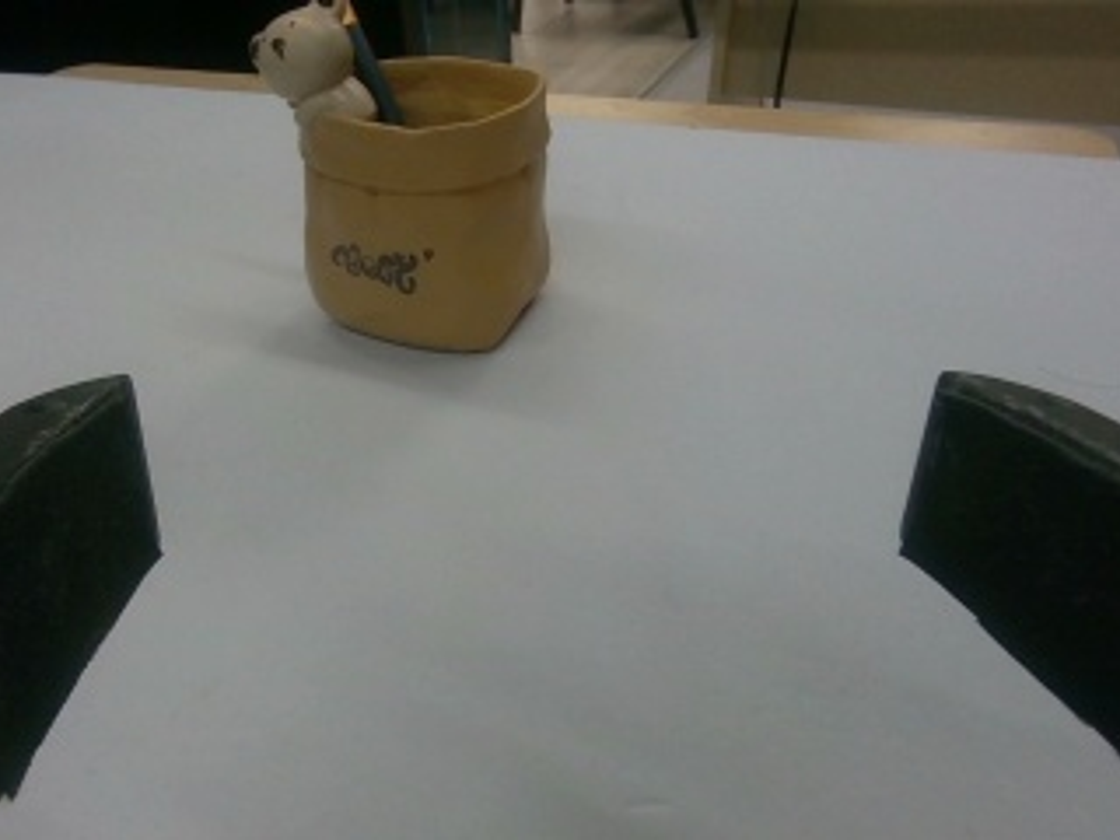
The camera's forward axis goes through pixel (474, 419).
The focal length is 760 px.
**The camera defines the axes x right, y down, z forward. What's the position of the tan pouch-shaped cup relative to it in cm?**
(-1.4, -5.7, 22.8)

